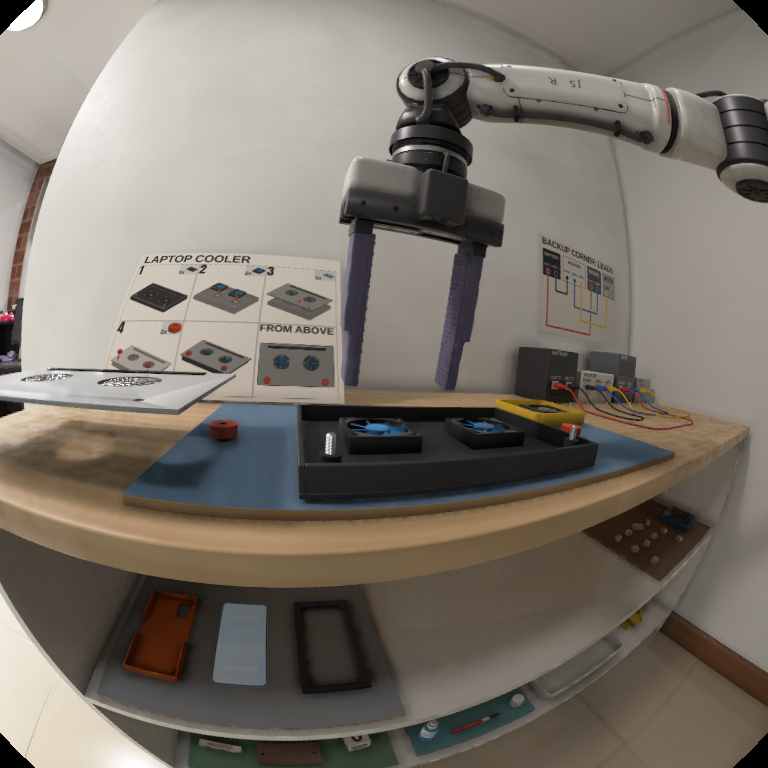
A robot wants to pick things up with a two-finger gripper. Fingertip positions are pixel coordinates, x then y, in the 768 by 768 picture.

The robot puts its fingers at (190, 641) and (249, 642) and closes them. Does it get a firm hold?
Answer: No

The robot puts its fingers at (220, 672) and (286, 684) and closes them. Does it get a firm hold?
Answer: No

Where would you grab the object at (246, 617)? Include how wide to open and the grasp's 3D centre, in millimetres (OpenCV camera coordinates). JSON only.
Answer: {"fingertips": [[211, 653], [272, 656]], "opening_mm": 88, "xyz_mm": [-196, 373, 283]}

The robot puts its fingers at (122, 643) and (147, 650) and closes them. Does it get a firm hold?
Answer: Yes

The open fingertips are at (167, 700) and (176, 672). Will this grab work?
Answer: No

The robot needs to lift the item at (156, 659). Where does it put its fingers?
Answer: [[127, 684], [140, 659]]

